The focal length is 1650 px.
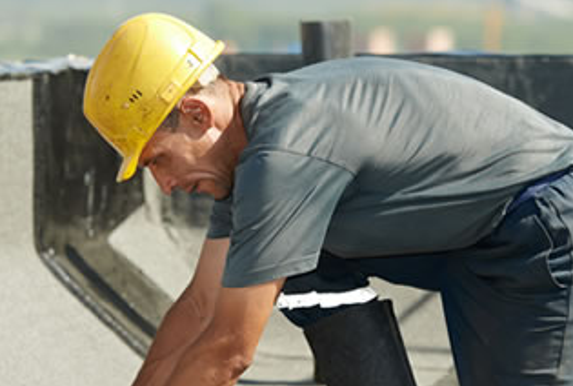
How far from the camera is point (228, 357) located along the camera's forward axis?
4.14 meters

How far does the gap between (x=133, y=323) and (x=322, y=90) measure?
3033mm

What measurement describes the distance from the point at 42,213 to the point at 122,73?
9.98ft

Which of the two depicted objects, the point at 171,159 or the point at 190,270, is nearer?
the point at 171,159

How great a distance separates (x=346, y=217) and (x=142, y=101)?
0.61 meters

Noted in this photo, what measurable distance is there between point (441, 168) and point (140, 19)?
90 cm

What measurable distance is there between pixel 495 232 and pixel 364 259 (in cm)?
43

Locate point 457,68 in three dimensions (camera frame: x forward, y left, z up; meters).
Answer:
(7.74, -0.80, 0.58)

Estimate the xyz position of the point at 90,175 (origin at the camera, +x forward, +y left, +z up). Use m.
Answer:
(7.65, 0.91, 0.08)

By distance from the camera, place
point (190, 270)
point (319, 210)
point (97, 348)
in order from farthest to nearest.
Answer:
point (190, 270), point (97, 348), point (319, 210)

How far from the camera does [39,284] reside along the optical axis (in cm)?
695

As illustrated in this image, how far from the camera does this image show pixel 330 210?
13.4 ft

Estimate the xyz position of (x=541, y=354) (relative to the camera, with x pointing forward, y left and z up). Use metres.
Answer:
(4.39, -0.68, -0.43)

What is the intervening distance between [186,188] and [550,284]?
998mm

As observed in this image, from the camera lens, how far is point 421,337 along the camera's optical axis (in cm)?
755

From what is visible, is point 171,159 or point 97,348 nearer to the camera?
point 171,159

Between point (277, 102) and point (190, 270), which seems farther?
point (190, 270)

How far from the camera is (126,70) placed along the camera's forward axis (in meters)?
4.32

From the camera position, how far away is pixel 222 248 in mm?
4707

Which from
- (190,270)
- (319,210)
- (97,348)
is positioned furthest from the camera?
(190,270)

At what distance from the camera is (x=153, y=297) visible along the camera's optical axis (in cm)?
735

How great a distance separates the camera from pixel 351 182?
4.21 meters

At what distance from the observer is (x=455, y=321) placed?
4.55 m
